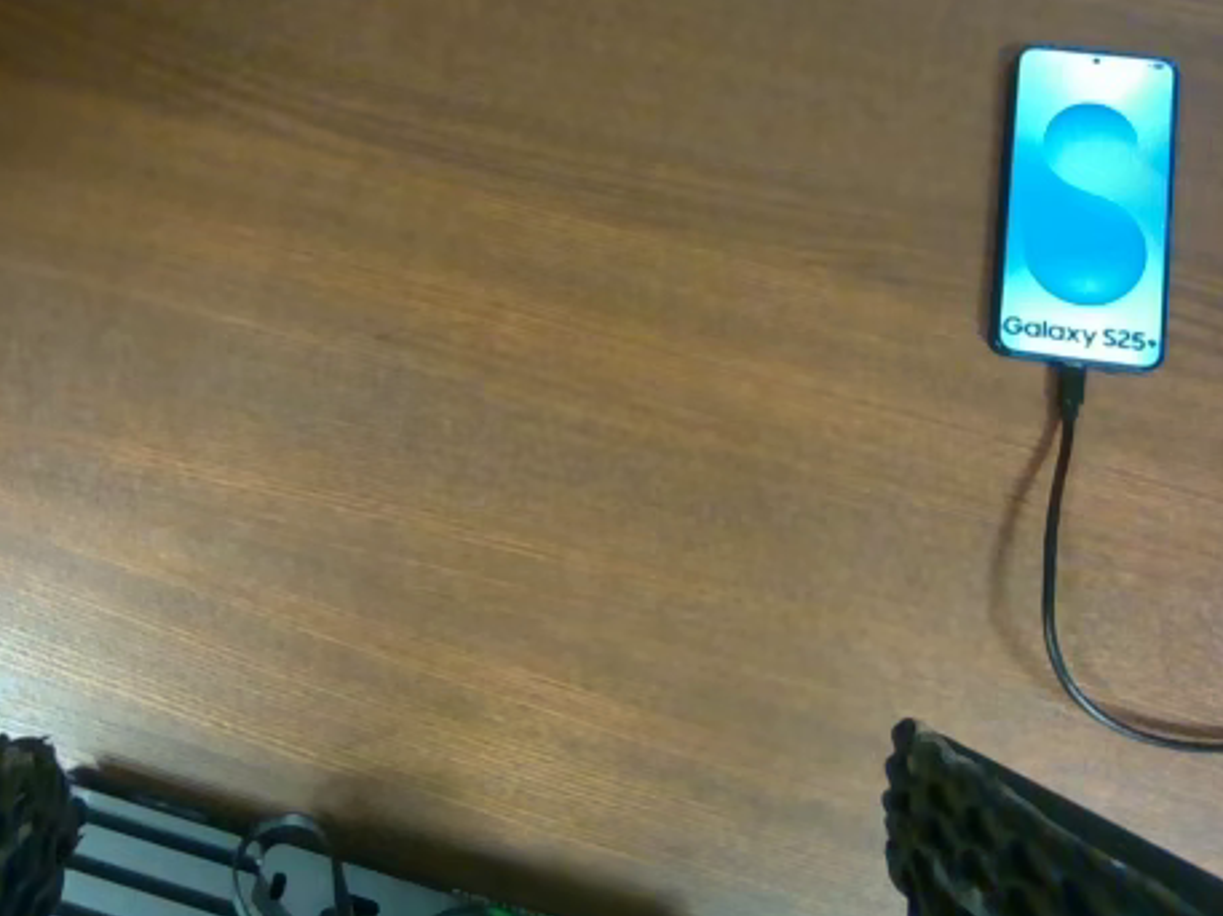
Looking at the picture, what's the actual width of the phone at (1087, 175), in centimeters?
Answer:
Roughly 7.6 cm
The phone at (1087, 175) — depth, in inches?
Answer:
Roughly 16.2 in
